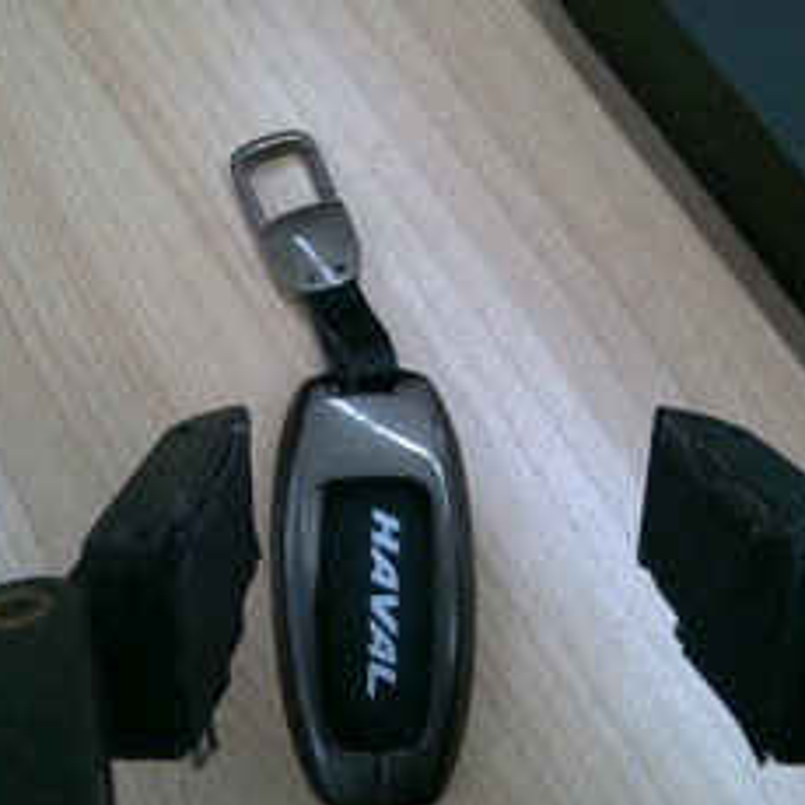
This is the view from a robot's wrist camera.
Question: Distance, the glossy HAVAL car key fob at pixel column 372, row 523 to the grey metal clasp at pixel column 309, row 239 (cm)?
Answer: around 6.6 cm

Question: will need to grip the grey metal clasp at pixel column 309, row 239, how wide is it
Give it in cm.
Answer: around 2.1 cm

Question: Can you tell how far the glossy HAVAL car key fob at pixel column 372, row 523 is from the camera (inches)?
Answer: around 6.0 in

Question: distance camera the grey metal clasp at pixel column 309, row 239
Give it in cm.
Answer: around 17.3 cm

